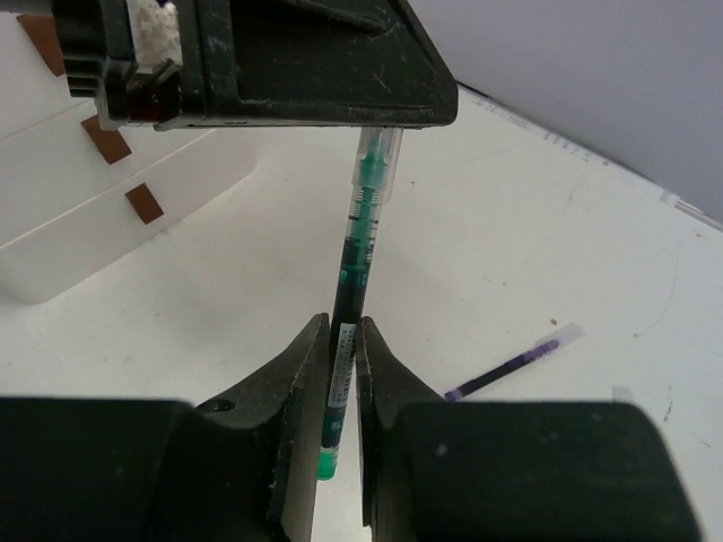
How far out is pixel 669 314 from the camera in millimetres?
408

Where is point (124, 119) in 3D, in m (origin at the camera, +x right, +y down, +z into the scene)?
(-0.049, -0.033, 0.090)

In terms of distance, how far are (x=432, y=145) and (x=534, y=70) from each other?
165mm

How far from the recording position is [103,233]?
39.8cm

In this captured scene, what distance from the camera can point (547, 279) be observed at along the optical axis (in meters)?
0.427

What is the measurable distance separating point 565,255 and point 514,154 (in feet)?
0.489

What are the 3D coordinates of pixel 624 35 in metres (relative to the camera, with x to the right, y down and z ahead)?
(0.272, -0.251, 0.454)

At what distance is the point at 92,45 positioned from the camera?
0.244 feet

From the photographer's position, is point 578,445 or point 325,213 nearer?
point 578,445

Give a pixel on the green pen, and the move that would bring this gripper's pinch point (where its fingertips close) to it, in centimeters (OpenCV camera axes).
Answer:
(359, 226), offset (0.6, -3.2, -1.6)

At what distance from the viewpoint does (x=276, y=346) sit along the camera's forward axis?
0.385 meters

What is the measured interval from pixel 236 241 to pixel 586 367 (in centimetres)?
34.6

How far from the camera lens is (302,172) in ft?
1.636

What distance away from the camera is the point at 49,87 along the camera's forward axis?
0.299 meters

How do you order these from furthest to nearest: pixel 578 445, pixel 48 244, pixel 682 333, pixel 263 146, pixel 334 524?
pixel 263 146 > pixel 682 333 > pixel 48 244 > pixel 334 524 > pixel 578 445

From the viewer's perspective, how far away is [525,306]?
410 millimetres

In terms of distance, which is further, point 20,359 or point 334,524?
point 20,359

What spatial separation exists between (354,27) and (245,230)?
36.6 centimetres
